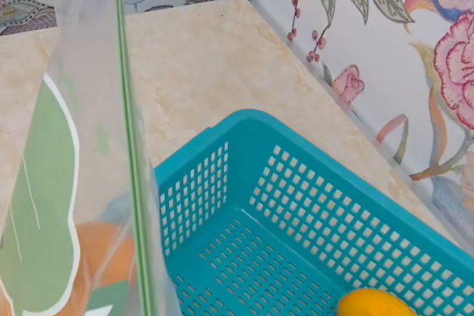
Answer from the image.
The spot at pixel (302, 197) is 6.2 cm above the table.
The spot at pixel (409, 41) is 10.9 cm above the table.
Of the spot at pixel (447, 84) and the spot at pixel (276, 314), the spot at pixel (276, 314) is lower.
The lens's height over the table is 42.4 cm.
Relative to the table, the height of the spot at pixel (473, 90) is 11.8 cm.
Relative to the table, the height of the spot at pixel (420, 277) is 6.8 cm.
